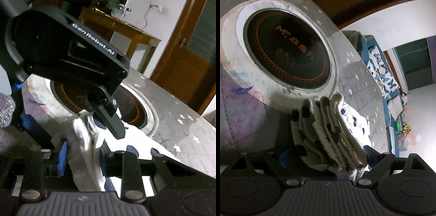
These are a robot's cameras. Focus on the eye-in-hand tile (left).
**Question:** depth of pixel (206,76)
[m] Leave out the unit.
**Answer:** 2.131

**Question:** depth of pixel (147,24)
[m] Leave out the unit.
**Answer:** 2.201

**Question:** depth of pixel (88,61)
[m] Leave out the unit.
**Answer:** 0.120

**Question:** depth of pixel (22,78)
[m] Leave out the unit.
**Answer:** 0.127

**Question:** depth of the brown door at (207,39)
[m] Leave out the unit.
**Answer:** 2.014

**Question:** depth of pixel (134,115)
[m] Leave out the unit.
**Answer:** 0.405

